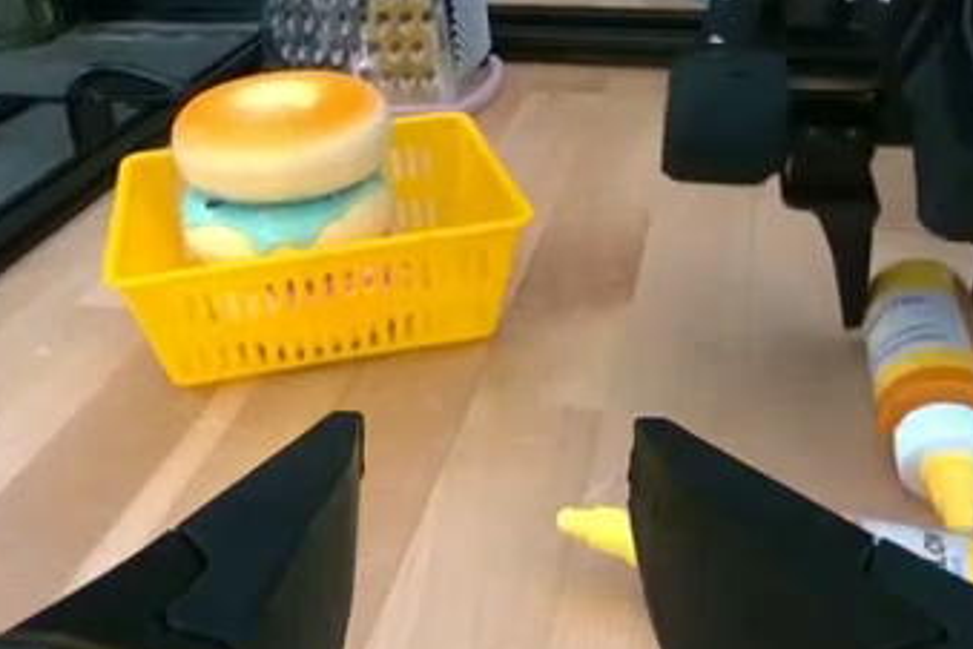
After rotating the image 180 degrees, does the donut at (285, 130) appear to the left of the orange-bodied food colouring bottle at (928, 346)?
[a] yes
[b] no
b
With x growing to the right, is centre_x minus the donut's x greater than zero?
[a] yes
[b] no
a
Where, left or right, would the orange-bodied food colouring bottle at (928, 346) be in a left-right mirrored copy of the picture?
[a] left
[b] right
a
